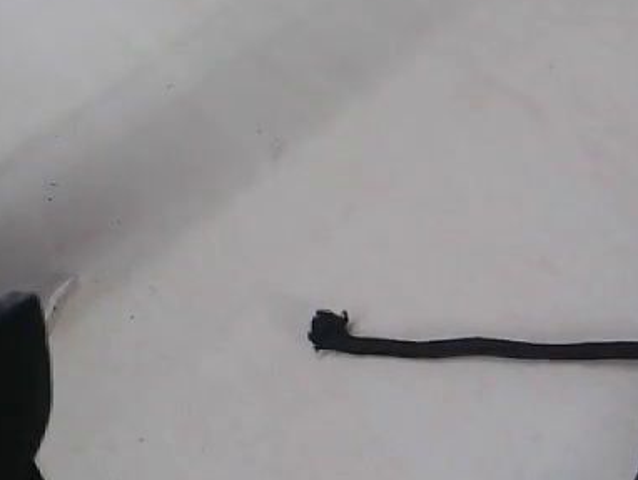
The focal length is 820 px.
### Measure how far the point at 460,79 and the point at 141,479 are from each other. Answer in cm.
~24.5 cm.

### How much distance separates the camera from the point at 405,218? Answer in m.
~0.392 m.

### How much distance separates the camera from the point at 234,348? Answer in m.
~0.381 m.

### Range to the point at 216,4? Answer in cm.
~51.4 cm.

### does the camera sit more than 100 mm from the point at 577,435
Yes.

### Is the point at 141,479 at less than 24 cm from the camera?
No.

